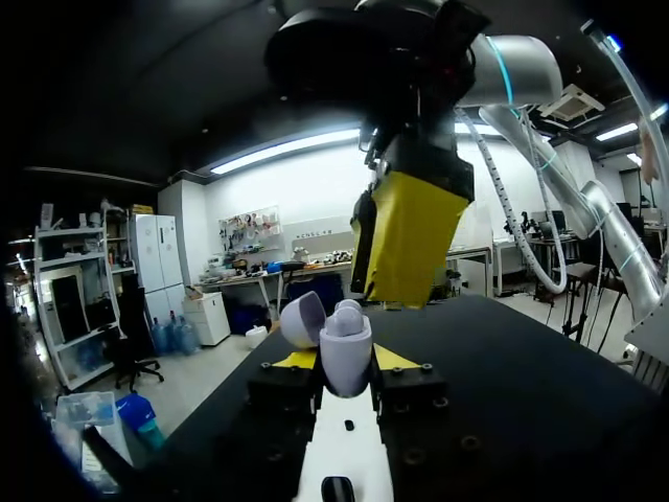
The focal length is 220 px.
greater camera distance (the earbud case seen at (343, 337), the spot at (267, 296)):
the spot at (267, 296)
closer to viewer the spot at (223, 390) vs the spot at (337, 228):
the spot at (223, 390)
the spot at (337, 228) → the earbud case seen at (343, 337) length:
10 ft
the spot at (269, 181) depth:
10 ft
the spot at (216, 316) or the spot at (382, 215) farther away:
the spot at (216, 316)
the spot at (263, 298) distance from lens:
10 ft
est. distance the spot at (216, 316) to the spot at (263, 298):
3 ft
